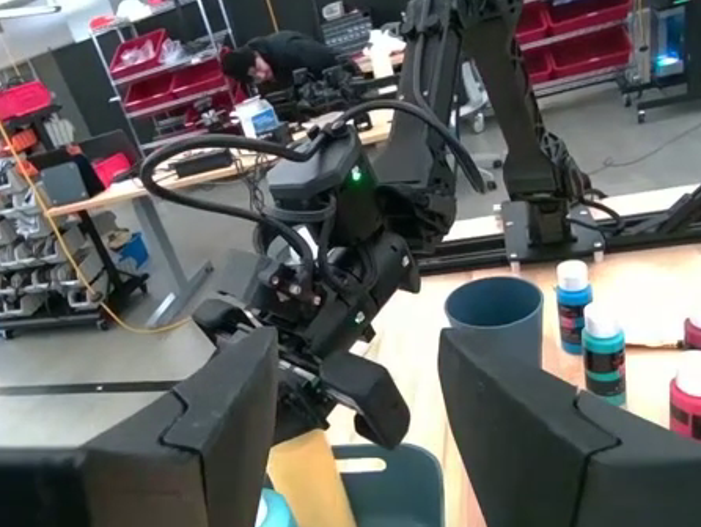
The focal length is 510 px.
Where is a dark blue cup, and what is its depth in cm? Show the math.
Location: (494, 305)
Endpoints: (449, 320), (540, 322)
Apparent size = √((540 − 449)² + (322 − 320)²) = 91 px
Actual size ≈ 8.2 cm
Distance from the camera = focal length × actual size ÷ apparent size = 510 × 8.2 ÷ 91 = 46.0 cm
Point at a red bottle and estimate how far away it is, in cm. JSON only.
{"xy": [693, 420], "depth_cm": 36.4}
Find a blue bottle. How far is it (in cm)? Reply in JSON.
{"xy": [571, 305], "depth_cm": 51.3}
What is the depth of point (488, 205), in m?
2.97
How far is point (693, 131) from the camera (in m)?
3.02
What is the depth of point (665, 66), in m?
3.51
